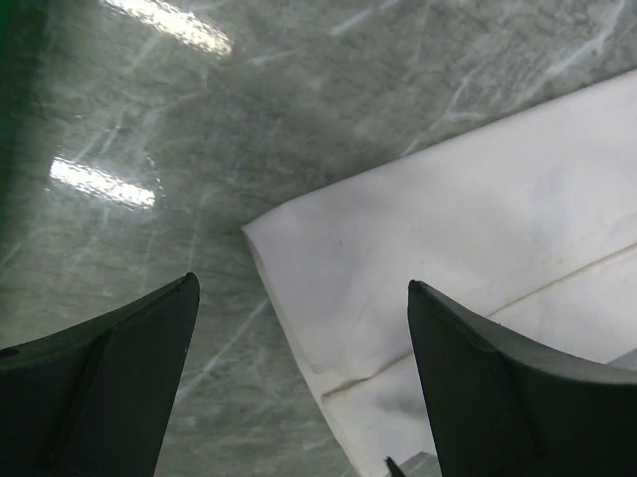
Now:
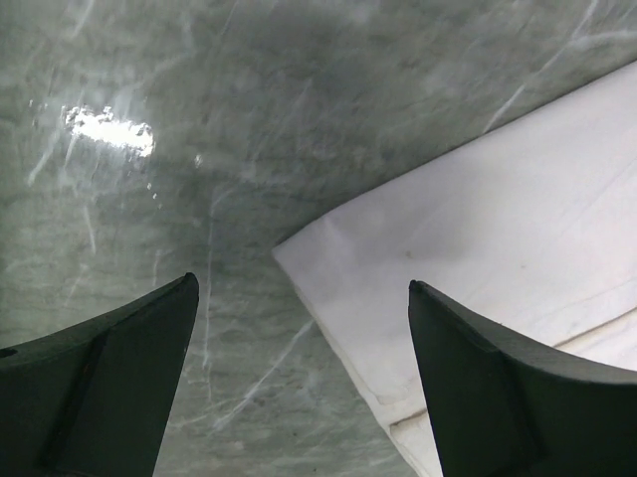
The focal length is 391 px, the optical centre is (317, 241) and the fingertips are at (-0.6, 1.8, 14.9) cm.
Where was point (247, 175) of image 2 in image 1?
[230, 179]
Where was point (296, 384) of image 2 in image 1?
[247, 359]
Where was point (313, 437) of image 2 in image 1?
[256, 416]
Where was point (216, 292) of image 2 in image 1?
[194, 270]
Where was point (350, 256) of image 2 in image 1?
[300, 245]
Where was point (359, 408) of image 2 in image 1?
[298, 388]
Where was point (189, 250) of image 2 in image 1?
[179, 233]
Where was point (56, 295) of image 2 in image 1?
[64, 261]
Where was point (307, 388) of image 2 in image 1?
[256, 364]
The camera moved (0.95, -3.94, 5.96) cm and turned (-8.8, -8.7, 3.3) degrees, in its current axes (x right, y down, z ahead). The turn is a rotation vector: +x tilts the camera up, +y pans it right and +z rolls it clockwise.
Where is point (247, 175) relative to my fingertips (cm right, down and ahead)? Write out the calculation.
Match in image 1: (230, 179)
Lens distortion: small
With the camera's turn undone = (230, 179) rotated by (8.8, 8.7, -3.3) degrees = (284, 121)
Shift in y = 121 - 175 = -54 px
Pixels from centre = 121 - 241 = -120 px
Depth = (focal length * move down - pixels from centre * move ahead) / shift = (391 * (-3.94) - (-120) * 5.96) / (-54) = (-1540.54 - (-715.2)) / (-54) = -825.34 / (-54) = 15.3 cm
Right of the camera = (x - centre x) * depth / focal length = (247 - 317) * 15.3 / 391 = -2.7 cm
Down from the camera = (y - centre y) * depth / focal length = (175 - 241) * 15.3 / 391 = -2.6 cm
Offset = (right, down, depth) - fingertips = (-2.7, -2.6, 15.3) - (-0.6, 1.8, 14.9) = (-2.1, -4.4, 0.4) cm
Is that point where the fingertips would close? no
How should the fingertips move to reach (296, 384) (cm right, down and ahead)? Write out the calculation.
Match in image 1: (247, 359)
Lens distortion: small
With the camera's turn undone = (247, 359) rotated by (8.8, 8.7, -3.3) degrees = (313, 297)
Shift in y = 297 - 384 = -87 px
Pixels from centre = 297 - 241 = 56 px
Depth = (focal length * move down - pixels from centre * move ahead) / shift = (391 * (-3.94) - 56 * 5.96) / (-87) = (-1540.54 - 333.76) / (-87) = -1874.3 / (-87) = 21.5 cm
Right of the camera = (x - centre x) * depth / focal length = (296 - 317) * 21.5 / 391 = -1.2 cm
Down from the camera = (y - centre y) * depth / focal length = (384 - 241) * 21.5 / 391 = 7.9 cm
Offset = (right, down, depth) - fingertips = (-1.2, 7.9, 21.5) - (-0.6, 1.8, 14.9) = (-0.6, 6.1, 6.6) cm
Is that point where the fingertips would close? no
